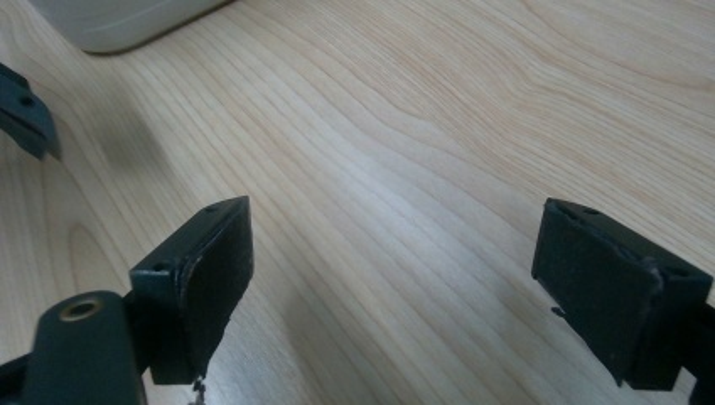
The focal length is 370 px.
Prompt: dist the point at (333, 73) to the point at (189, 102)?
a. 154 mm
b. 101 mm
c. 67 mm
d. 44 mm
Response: c

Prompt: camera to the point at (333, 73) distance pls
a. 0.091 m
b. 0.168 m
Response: b

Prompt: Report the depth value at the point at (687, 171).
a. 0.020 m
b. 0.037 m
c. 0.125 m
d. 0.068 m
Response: c

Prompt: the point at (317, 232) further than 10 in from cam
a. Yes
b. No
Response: b

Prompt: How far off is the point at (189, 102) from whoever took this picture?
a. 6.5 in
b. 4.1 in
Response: a

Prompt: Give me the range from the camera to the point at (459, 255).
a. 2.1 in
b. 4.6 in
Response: b

